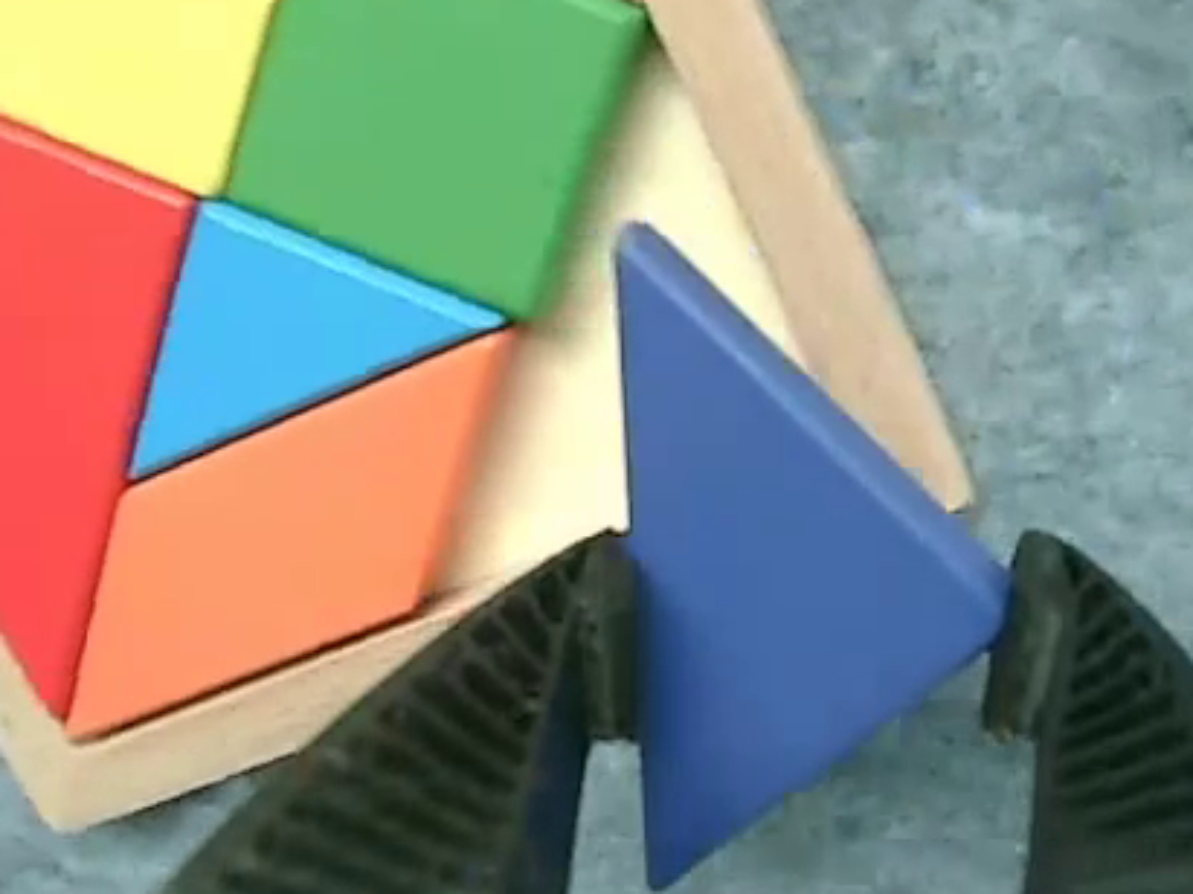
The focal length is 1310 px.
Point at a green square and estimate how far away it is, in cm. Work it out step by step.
Position in the image: (433, 100)
Edges: (266, 36), (583, 165)
Size in pixels = √((583 - 266)² + (165 - 36)²) = 342 px
True size ≈ 3.7 cm
Distance = focal length × true size / size in pixels = 1310 × 3.7 / 342 = 14.2 cm
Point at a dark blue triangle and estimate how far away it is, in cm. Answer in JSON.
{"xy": [782, 547], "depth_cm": 11.8}
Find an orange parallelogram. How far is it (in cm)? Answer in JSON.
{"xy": [277, 535], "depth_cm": 15.5}
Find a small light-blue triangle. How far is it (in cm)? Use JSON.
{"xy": [277, 332], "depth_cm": 14.8}
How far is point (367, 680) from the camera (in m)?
0.159
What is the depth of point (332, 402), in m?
0.150
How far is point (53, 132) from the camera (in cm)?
14.6
